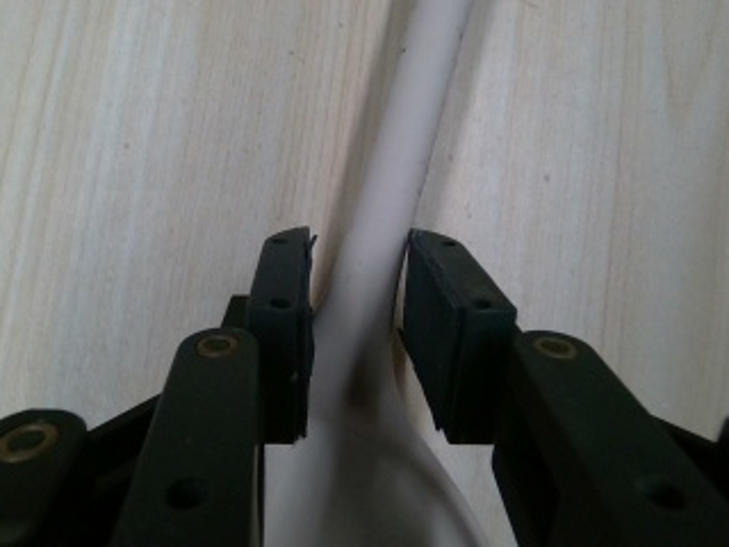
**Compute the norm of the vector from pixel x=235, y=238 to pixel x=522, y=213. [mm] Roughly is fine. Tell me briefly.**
The distance from pixel x=235, y=238 to pixel x=522, y=213 is 71 mm.

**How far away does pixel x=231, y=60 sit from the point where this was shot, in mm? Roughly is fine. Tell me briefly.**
Measured from the camera, pixel x=231, y=60 is 124 mm away.

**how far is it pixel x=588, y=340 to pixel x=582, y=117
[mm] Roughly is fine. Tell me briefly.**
A straight line from pixel x=588, y=340 to pixel x=582, y=117 would be 57 mm long.

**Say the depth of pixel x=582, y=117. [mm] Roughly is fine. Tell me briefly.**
The camera sees pixel x=582, y=117 at a depth of 130 mm.

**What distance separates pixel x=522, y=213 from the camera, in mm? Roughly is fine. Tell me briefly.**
The camera is separated from pixel x=522, y=213 by 126 mm.

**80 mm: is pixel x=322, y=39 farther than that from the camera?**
Yes.

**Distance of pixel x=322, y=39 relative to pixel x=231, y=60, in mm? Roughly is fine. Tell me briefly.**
The estimated distance from pixel x=322, y=39 to pixel x=231, y=60 is 24 mm.

